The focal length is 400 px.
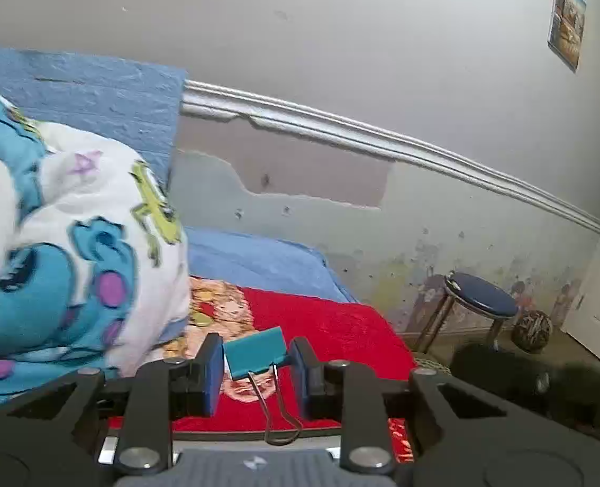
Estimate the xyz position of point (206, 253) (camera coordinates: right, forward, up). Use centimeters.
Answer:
(-21.1, 87.0, -2.2)

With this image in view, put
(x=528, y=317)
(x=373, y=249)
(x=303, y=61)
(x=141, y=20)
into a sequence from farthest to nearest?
(x=528, y=317) → (x=373, y=249) → (x=303, y=61) → (x=141, y=20)

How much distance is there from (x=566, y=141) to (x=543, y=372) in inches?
83.67

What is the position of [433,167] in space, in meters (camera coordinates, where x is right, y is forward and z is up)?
(0.499, 1.394, 0.279)

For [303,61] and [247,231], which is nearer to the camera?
[303,61]

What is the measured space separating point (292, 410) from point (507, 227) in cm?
161.1

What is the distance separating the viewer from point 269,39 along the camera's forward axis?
1.012 m

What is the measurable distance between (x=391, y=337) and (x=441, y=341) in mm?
1144

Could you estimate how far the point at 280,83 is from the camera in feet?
3.538

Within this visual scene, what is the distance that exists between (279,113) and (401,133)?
17.64 inches

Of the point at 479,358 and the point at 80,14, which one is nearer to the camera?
the point at 479,358

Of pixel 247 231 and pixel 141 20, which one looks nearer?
pixel 141 20

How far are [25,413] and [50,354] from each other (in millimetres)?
307

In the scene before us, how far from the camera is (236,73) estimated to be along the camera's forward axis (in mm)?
1018

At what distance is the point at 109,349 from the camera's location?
34.4cm

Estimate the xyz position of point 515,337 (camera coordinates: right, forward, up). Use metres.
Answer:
(1.283, 2.033, -0.538)

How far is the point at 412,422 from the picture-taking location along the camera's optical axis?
0.088 metres

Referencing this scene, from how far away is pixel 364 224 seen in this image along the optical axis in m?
1.377

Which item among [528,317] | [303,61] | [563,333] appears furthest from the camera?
[563,333]

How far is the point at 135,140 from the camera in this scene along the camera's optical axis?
984 mm

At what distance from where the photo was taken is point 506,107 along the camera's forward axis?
142.6 centimetres

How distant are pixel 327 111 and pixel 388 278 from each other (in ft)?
2.292

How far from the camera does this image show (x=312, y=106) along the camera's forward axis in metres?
1.141
